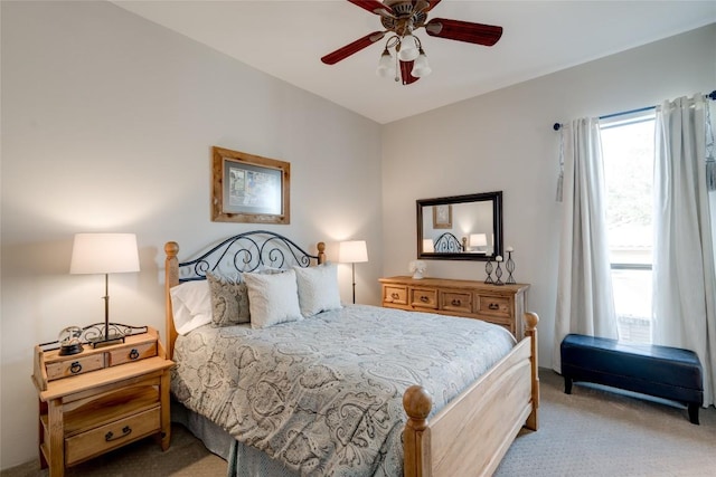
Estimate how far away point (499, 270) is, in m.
3.634
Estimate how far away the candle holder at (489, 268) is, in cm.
370.1
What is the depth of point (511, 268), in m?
3.582
